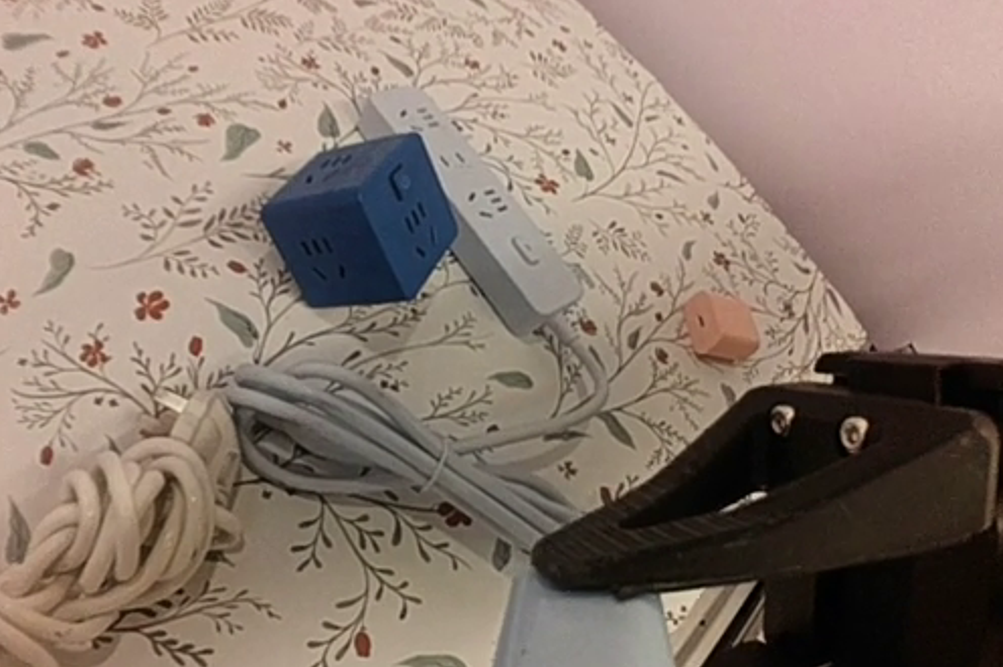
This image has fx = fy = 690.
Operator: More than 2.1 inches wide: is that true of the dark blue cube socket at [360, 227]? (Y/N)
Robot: Y
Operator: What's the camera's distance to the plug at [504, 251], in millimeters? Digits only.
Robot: 368
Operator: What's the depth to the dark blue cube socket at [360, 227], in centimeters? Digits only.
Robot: 27.1
